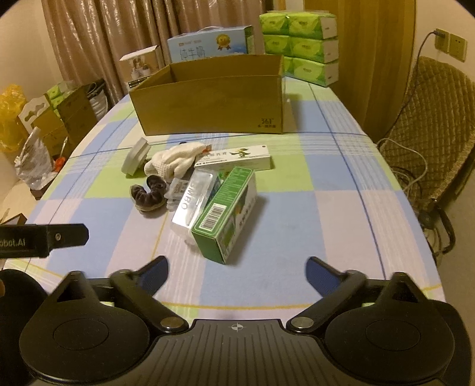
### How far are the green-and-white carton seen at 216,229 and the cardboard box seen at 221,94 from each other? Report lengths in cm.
28.6

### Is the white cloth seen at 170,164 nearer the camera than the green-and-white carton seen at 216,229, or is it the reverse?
green-and-white carton

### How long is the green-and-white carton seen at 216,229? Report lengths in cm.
12.8

